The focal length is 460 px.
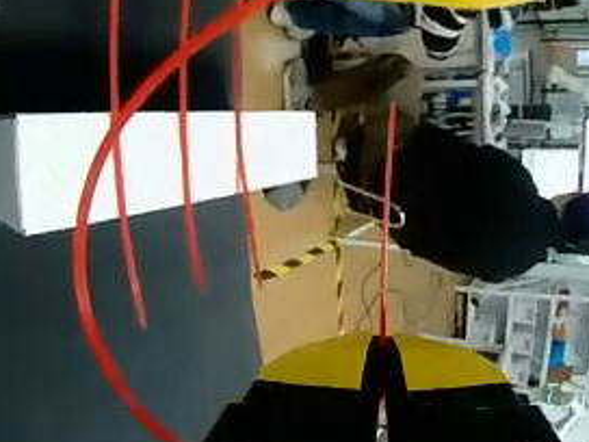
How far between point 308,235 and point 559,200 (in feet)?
3.597

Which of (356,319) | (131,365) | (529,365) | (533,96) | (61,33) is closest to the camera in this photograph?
(61,33)

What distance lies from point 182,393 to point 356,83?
1.354 m

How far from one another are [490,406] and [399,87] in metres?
1.491

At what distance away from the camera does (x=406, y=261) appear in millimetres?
3078

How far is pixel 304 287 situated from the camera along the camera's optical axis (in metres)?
2.052

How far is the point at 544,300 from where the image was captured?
397.4 centimetres

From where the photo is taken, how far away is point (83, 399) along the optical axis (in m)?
0.356

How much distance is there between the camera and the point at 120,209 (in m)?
0.258

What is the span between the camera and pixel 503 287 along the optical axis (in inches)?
169.67

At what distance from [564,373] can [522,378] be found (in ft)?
1.461

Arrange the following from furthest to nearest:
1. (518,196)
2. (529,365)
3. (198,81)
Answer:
(529,365) → (518,196) → (198,81)

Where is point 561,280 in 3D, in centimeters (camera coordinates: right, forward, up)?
(273.7, 417.9, -72.8)

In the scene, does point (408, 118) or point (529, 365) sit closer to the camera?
point (408, 118)

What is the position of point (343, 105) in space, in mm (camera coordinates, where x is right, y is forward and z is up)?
(178, 1654, 430)

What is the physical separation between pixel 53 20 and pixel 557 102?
3226 mm

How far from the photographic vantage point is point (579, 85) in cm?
243.1

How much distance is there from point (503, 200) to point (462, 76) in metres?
0.730

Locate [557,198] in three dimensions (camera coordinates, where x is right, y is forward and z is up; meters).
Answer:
(0.849, 1.311, 0.050)

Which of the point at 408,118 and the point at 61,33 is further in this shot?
the point at 408,118

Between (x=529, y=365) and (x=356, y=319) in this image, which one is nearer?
(x=356, y=319)

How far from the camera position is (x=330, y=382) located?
0.269 ft

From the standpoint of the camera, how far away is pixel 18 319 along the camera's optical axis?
0.307m
